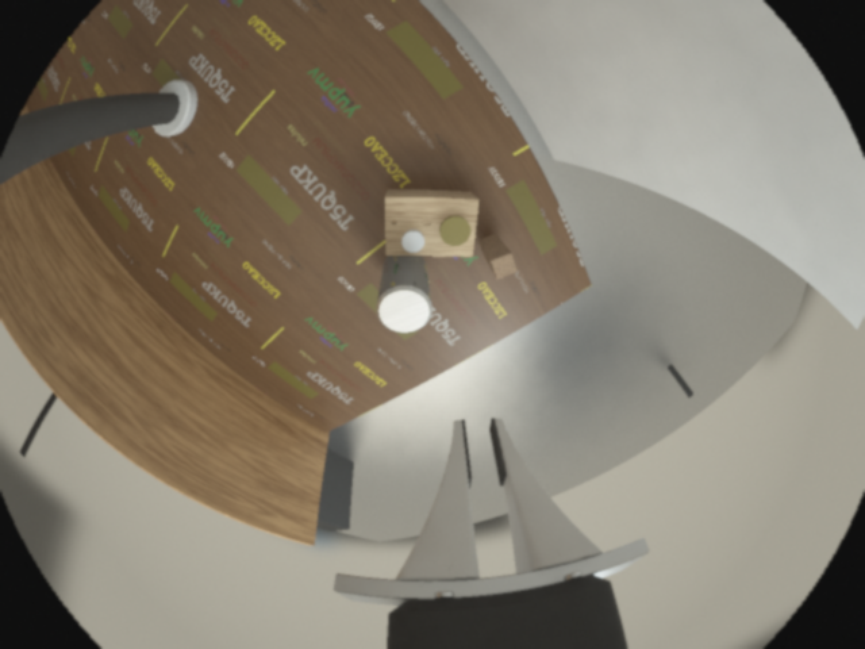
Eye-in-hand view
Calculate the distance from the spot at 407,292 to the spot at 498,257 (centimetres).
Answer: 12.6 centimeters
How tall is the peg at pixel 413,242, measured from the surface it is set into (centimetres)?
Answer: 1.0 centimeters
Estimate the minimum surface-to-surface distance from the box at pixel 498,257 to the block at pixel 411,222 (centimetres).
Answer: 1.8 centimeters
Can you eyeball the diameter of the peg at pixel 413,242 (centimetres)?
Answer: 2.8 centimeters
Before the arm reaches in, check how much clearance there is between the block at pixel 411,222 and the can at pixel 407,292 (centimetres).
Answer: 0.7 centimeters
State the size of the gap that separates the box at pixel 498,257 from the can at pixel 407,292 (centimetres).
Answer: 8.5 centimeters
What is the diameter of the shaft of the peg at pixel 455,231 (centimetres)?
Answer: 3.9 centimeters
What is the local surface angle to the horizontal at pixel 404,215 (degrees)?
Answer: 1 degree
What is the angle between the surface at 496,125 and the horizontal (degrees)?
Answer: 0 degrees
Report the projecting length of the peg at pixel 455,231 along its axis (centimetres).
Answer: 0.7 centimeters
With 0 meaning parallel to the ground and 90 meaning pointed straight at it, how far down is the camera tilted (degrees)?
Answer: 53 degrees
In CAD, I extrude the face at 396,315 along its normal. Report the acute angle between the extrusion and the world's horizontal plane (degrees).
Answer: 90 degrees
